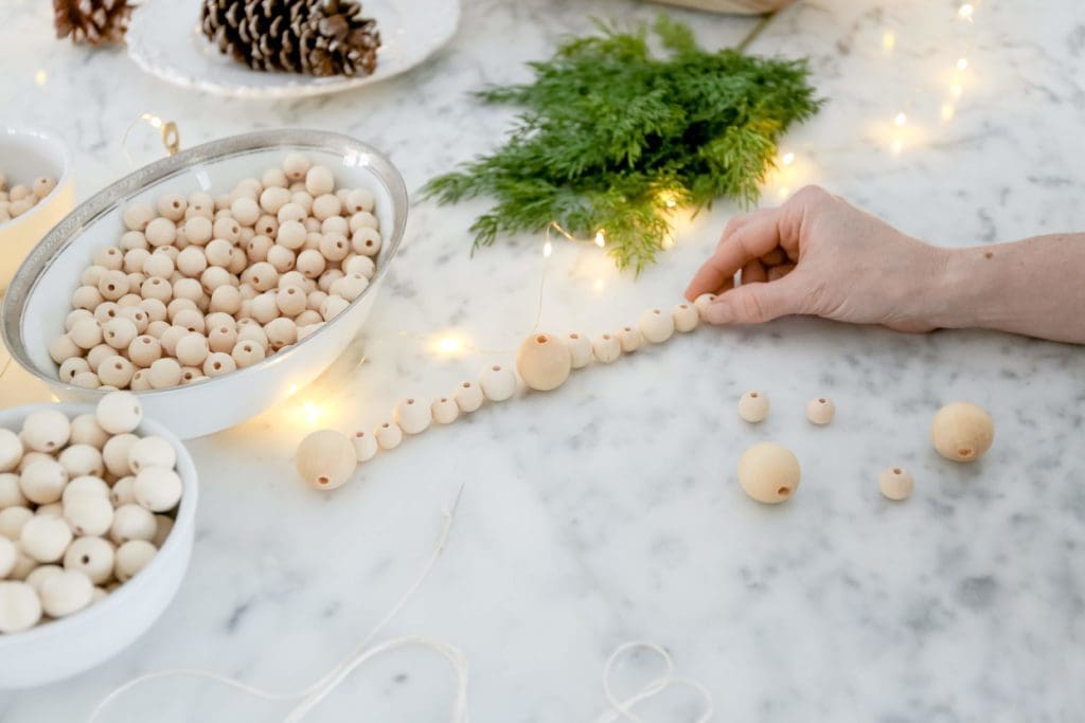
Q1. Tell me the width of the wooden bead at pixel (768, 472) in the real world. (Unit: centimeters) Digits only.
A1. 3.7

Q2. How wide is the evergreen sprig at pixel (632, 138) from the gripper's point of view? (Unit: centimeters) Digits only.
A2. 17.5

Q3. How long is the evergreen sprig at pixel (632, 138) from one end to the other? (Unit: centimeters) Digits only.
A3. 29.0

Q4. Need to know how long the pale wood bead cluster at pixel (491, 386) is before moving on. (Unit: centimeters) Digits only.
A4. 27.6

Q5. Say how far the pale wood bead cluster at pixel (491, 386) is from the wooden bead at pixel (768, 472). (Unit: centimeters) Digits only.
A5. 18.7

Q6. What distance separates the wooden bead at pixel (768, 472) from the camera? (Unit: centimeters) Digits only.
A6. 95.0

